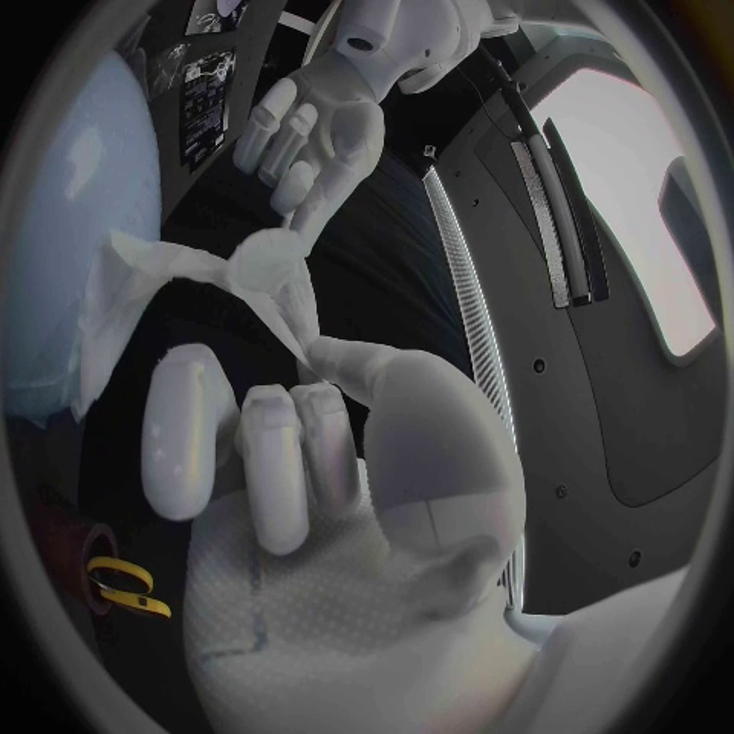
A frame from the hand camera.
1. Is the point at 430,220 or is the point at 433,311 the farther one from the camera?
The point at 430,220 is the more distant one.
2. Which of these is closer to the viewer: the point at 245,216 or the point at 461,190?
Going with the point at 245,216.
3. how far away is the point at 245,216 from the point at 513,269
In meters, please.
The distance is about 1.72 m.
